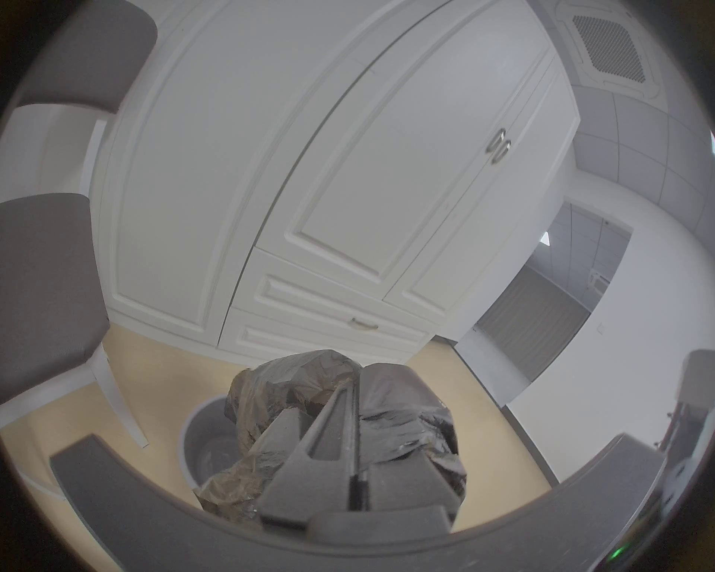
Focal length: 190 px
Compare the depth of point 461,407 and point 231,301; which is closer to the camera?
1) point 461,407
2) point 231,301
2)
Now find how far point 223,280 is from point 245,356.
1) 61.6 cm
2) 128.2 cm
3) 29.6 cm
3)
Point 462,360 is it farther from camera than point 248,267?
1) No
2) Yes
2)
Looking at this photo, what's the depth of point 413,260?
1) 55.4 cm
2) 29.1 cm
1)
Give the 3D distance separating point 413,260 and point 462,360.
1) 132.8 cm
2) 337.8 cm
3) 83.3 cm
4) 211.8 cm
4)
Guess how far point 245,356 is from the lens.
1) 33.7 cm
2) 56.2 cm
2)
